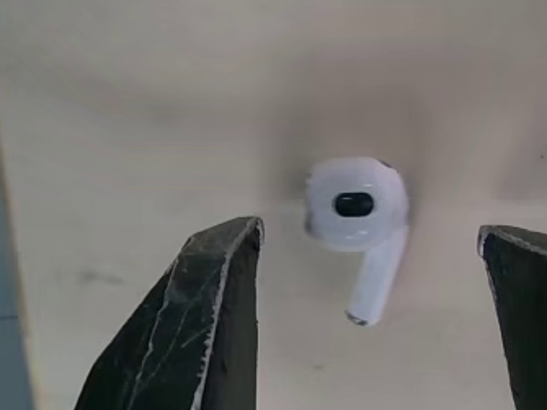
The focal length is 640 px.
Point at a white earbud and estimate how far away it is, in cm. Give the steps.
Location: (355, 193)
Edge pixels: (319, 240), (405, 240)
Span in pixels = 405 - 319 = 86 px
Physical span ≈ 1.4 cm
Depth = focal length · physical span / span in pixels = 640 · 1.4 / 86 = 10.4 cm
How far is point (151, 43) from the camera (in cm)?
9.7
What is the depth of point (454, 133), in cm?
10.1
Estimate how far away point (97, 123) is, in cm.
10.1
